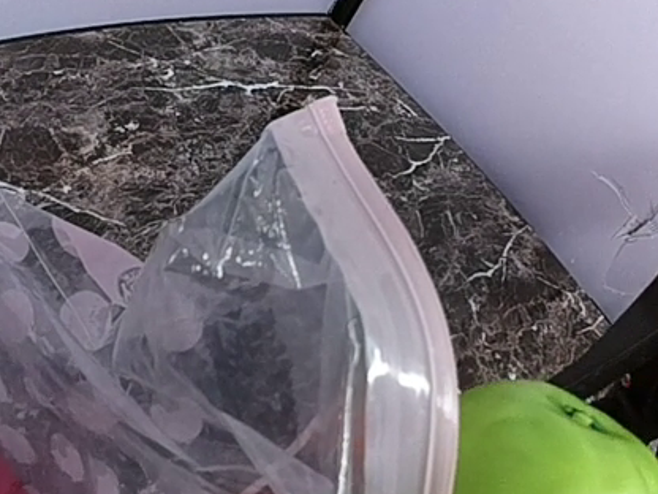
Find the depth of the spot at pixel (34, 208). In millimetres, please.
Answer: The depth is 390 millimetres.
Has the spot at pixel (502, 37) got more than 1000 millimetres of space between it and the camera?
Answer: no
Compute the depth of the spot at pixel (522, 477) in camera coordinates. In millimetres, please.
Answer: The camera is 92 millimetres from the spot at pixel (522, 477).
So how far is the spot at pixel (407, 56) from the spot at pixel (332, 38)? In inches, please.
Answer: About 5.5 inches.
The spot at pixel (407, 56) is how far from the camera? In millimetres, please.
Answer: 870 millimetres or so.
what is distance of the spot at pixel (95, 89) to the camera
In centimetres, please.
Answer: Depth: 51.3 centimetres.
